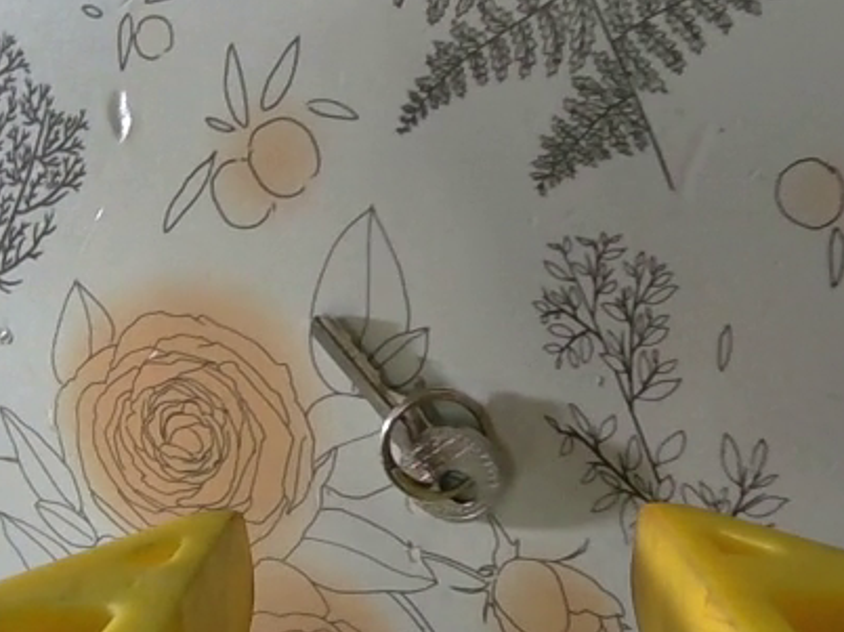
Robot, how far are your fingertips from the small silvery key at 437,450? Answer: roughly 1.8 cm
